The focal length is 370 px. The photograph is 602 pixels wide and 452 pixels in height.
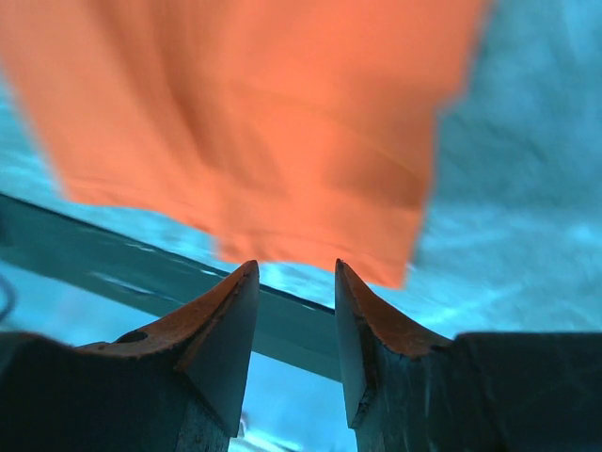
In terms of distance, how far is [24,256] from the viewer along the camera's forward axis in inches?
14.76

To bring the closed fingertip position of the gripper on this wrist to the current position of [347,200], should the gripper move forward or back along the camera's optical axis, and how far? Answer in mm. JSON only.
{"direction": "forward", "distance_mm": 33}

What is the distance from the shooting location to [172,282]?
0.31 m

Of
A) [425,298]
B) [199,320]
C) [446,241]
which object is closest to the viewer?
[199,320]

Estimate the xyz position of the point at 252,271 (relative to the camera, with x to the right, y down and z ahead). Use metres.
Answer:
(-0.020, 0.017, 0.135)

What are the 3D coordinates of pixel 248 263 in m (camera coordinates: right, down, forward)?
(-0.024, 0.016, 0.148)

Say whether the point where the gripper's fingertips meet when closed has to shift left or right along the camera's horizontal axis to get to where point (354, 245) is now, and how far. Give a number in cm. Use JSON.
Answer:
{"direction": "right", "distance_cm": 3.1}

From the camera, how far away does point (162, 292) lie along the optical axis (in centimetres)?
33.0

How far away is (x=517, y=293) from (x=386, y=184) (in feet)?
0.31

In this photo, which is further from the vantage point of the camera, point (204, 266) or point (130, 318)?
point (130, 318)

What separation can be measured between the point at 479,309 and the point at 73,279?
0.38m

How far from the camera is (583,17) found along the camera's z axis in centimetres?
10.3

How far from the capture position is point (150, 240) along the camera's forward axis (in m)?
0.28

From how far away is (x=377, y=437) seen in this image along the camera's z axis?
0.07 m

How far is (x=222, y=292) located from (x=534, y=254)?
5.69 inches

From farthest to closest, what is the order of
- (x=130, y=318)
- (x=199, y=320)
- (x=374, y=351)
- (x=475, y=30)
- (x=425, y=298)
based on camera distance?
1. (x=130, y=318)
2. (x=425, y=298)
3. (x=475, y=30)
4. (x=199, y=320)
5. (x=374, y=351)

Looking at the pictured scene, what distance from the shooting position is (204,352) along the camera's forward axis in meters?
0.08

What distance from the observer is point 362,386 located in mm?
72

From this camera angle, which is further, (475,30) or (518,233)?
(518,233)

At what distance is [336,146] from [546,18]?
0.08m

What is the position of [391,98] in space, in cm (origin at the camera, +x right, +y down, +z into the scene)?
(3.1, -4.7, 13.8)

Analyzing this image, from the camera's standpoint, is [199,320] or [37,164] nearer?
[199,320]

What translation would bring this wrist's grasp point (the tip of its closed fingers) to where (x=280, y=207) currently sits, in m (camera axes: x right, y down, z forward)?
(-0.009, -0.027, 0.045)

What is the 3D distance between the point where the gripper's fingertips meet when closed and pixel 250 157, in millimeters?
65

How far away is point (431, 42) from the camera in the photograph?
120mm

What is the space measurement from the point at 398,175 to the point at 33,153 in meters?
0.24

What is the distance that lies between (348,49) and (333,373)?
293 mm
